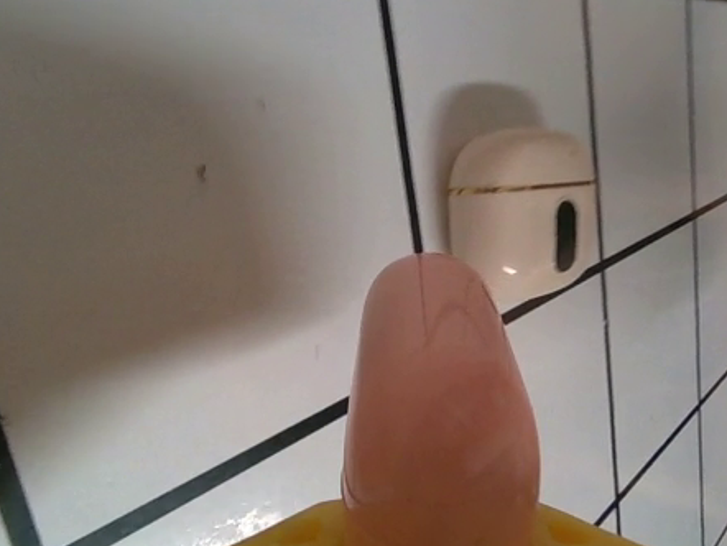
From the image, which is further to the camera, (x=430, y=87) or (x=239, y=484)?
(x=430, y=87)

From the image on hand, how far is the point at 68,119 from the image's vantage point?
106 millimetres

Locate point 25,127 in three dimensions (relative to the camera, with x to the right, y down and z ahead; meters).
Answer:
(-0.050, -0.022, 0.102)

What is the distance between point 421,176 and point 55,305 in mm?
91

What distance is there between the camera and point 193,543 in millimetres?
124

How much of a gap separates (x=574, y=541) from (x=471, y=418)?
24 mm

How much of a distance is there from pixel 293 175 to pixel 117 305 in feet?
0.146

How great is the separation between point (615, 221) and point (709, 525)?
0.219 m

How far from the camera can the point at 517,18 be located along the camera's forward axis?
19.1cm

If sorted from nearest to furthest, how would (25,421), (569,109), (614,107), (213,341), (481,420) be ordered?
(481,420), (25,421), (213,341), (569,109), (614,107)

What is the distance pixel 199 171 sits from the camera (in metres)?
0.122

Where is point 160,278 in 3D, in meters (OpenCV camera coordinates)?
(-0.036, 0.001, 0.118)

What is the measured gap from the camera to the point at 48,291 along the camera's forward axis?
0.105m

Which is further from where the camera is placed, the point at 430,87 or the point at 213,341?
the point at 430,87

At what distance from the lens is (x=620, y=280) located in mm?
250

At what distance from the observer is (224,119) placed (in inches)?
4.93

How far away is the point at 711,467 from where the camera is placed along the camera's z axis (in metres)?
0.345

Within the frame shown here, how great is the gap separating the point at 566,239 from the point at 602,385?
98 mm

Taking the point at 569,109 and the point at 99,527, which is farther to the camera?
the point at 569,109

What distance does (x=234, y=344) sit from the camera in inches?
5.06

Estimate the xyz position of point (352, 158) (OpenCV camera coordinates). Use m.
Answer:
(-0.002, -0.026, 0.148)

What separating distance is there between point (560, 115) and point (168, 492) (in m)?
0.163

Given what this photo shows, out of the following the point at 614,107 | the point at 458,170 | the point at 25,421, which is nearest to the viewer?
the point at 25,421
